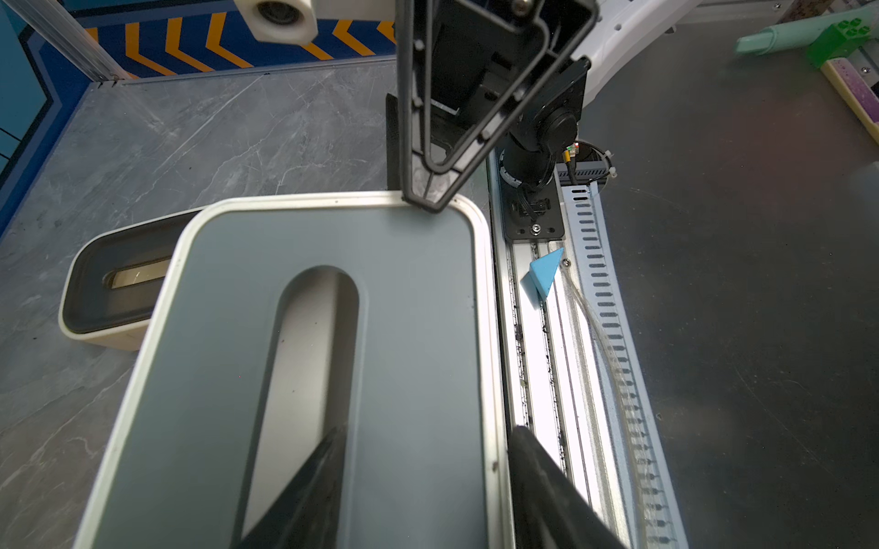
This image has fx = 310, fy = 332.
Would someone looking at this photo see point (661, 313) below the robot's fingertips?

no

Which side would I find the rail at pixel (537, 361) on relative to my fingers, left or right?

right

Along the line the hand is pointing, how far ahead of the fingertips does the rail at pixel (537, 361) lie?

7.4 in

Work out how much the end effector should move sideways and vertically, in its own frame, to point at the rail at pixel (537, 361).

right 4.5 in, down 5.5 in

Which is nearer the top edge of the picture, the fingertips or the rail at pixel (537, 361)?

the rail at pixel (537, 361)

